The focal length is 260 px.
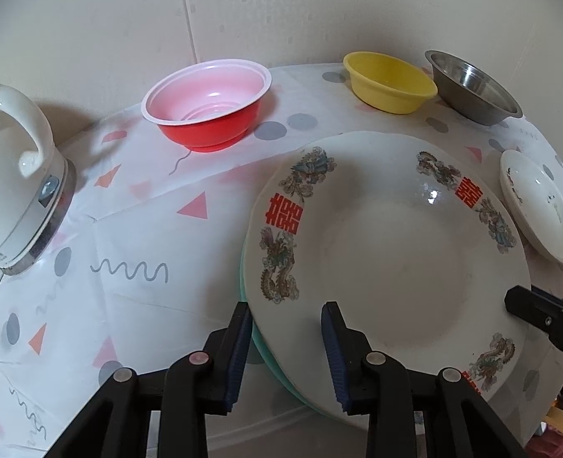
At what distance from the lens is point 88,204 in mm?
187

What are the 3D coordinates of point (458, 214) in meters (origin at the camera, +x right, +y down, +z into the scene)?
(0.133, -0.013, 0.159)

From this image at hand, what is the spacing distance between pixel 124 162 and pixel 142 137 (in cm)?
3.6

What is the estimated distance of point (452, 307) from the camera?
0.134 meters

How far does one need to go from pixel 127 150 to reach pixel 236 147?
11.7cm

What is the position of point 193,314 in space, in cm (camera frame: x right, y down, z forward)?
(-5.4, 5.2, 14.4)

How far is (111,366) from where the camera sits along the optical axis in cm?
12.3

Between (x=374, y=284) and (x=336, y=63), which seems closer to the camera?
(x=374, y=284)

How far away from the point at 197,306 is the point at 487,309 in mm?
192

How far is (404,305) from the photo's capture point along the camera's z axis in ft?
0.453

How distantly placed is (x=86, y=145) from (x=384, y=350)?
0.353 metres

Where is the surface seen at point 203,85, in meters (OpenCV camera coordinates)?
(-0.080, -0.148, 0.224)

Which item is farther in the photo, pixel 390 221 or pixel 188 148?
pixel 188 148

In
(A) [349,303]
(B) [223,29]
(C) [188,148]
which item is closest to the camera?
(A) [349,303]

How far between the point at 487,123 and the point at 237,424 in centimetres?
44.5

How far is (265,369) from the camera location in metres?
0.130

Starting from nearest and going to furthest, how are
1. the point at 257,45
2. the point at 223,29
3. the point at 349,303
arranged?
1. the point at 349,303
2. the point at 223,29
3. the point at 257,45

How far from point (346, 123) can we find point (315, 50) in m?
0.176

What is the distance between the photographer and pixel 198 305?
147mm

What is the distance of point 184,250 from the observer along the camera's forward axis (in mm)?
165

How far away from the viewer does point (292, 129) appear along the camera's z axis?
23.1 cm

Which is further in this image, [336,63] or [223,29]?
[336,63]

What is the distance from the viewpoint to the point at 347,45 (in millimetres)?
320
